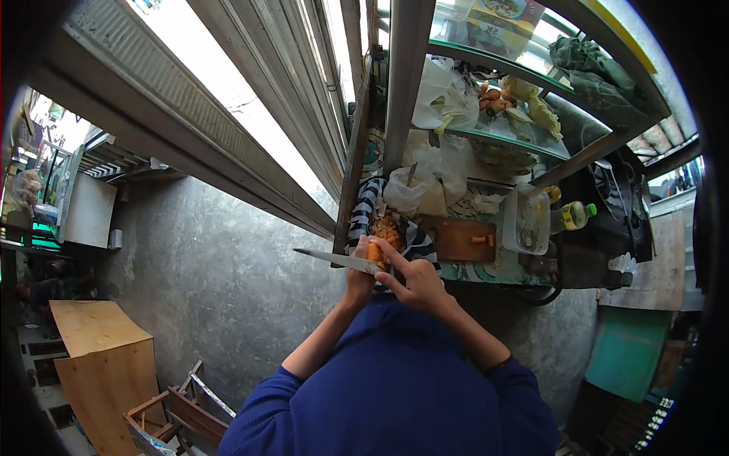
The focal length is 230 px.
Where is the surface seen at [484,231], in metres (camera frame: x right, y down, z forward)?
(0.354, -0.010, 0.570)

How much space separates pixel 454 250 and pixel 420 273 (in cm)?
32.2

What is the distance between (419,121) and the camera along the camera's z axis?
14.80 inches

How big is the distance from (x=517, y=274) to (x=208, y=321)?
1858mm

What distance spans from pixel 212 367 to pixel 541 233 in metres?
2.159

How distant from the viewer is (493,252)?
0.576 meters

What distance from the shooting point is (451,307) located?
0.313m

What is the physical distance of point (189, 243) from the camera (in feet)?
4.745

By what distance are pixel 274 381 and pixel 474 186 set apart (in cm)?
67.2

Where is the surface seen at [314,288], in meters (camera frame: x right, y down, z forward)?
(-0.241, 0.318, 1.353)

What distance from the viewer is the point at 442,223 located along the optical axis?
595 millimetres

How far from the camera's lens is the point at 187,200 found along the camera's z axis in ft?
4.991

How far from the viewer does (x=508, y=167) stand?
0.511 meters

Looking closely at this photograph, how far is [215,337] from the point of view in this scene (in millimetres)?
1369

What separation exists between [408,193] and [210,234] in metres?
1.501

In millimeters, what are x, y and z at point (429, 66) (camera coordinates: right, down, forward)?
(137, -310, 331)

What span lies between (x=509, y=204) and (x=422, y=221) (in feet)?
0.899

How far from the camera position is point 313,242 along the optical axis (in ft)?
4.539
